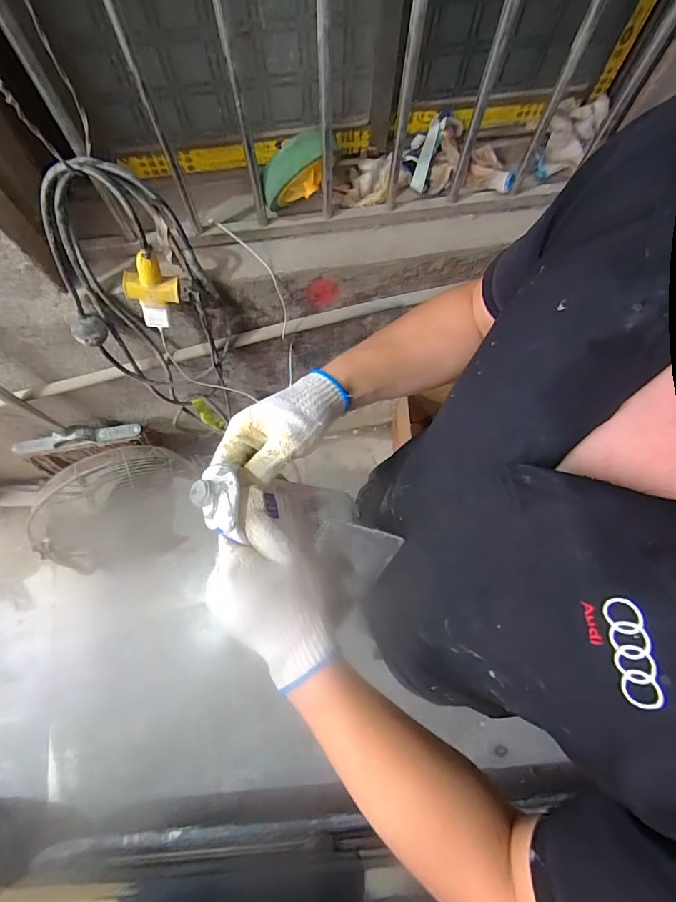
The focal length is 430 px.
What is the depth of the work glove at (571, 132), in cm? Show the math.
Edge pixels: (606, 94), (538, 180)
Physical size: about 20.4 cm
Size in the image = sqrt((606 - 538)^2 + (180 - 94)^2) = 110 px
Distance from the camera = focal length * physical size / size in the image = 430 * 20.4 / 110 = 79.7 cm
